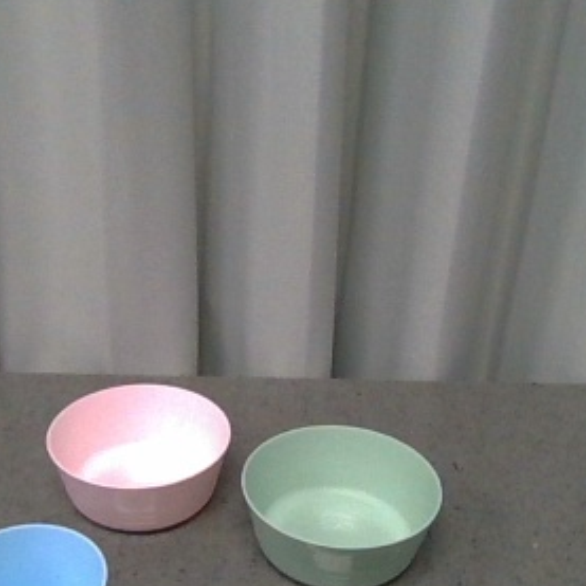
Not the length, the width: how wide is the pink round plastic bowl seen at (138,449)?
about 0.113 meters
